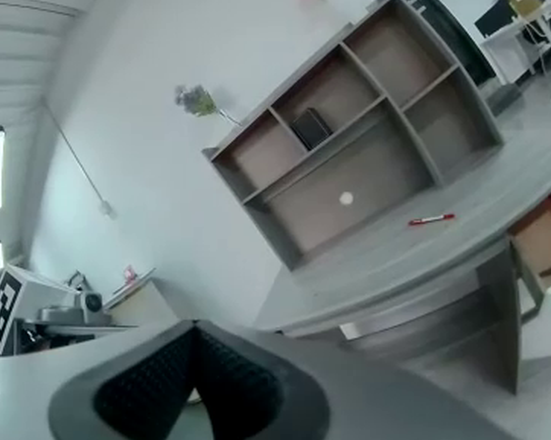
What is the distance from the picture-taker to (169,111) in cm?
99.6

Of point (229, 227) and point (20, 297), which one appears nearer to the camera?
point (20, 297)

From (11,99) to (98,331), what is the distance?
7.643 ft

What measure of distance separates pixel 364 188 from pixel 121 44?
1.45 m

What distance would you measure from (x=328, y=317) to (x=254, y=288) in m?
0.72

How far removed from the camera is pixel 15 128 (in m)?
1.12

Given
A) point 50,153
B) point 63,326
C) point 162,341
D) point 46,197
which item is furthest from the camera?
point 46,197

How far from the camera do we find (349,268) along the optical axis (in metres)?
0.70

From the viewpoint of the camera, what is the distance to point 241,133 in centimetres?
80.3

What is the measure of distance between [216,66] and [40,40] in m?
1.50

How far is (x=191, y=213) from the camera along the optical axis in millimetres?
1182

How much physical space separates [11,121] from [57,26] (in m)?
0.99

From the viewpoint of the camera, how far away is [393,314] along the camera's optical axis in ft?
3.02

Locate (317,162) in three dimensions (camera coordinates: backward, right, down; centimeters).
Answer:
(-88.8, 16.3, -21.4)

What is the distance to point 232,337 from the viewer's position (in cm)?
9.1

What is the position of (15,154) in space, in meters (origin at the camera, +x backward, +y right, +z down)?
(-1.316, -2.597, -0.695)

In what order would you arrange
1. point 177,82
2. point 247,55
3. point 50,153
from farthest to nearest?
point 50,153 > point 177,82 > point 247,55

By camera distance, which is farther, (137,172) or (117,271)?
(117,271)

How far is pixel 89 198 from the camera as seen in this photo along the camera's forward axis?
55.58 inches

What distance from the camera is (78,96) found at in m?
1.10

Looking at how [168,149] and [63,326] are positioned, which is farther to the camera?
[168,149]

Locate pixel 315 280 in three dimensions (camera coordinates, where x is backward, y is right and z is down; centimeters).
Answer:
(-75.5, 13.2, 19.1)

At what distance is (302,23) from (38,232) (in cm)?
359.5
